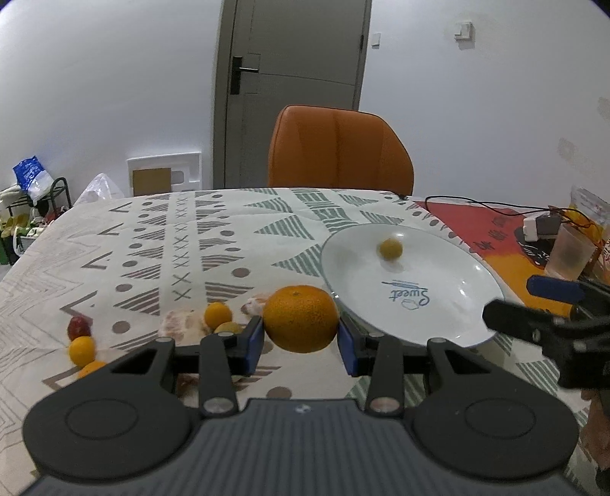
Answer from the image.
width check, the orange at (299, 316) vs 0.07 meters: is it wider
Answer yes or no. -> no
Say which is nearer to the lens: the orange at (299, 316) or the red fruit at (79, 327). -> orange
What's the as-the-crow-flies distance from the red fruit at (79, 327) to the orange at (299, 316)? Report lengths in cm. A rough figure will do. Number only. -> 20
